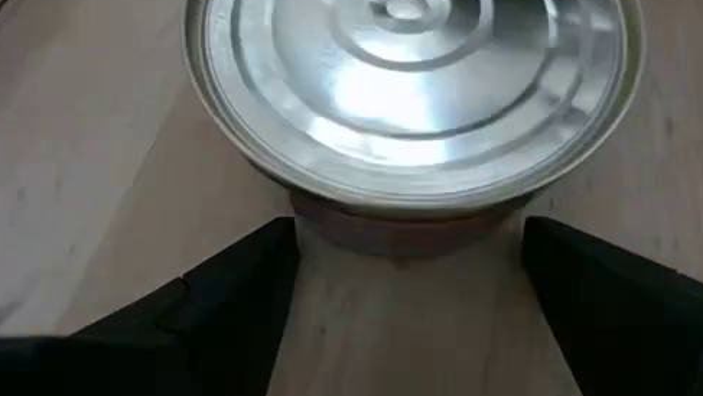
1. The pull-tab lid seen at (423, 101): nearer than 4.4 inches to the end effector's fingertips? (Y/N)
Y
